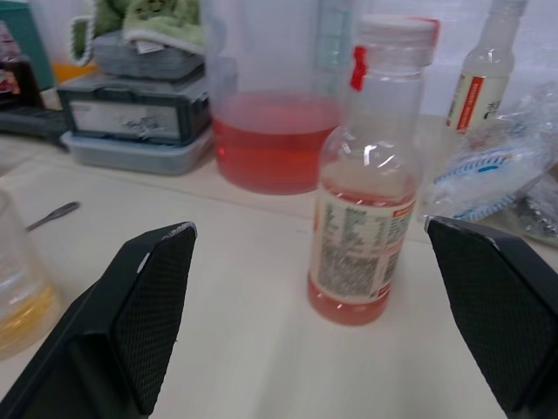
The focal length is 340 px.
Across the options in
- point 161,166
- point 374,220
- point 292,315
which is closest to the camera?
point 374,220

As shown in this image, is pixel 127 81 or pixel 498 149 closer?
pixel 498 149

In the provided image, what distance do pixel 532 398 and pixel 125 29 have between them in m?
0.470

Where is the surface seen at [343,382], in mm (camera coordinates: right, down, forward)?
(39, 109, 210)

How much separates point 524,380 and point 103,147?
0.445 m

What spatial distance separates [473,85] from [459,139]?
0.075m

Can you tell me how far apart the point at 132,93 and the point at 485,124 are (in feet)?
1.425

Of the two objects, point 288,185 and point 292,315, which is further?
point 288,185

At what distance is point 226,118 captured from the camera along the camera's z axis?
0.364m

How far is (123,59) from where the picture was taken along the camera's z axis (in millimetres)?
425

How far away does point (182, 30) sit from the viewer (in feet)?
1.352

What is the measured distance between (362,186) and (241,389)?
0.461ft

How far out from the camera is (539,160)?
29.0cm

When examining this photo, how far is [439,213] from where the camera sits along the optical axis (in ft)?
1.101

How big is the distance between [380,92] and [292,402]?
17.9cm

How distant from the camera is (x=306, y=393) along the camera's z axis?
0.204 metres

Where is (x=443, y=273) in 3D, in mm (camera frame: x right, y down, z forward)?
(46, 19, 96)

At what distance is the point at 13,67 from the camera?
52.7 centimetres

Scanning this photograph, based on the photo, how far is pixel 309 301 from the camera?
25.6 cm

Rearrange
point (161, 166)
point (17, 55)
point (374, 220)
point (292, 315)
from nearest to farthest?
point (374, 220)
point (292, 315)
point (161, 166)
point (17, 55)

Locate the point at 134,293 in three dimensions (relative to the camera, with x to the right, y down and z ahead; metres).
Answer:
(-0.027, 0.016, 0.064)

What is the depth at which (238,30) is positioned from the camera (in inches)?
12.20

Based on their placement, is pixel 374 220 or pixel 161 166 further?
pixel 161 166
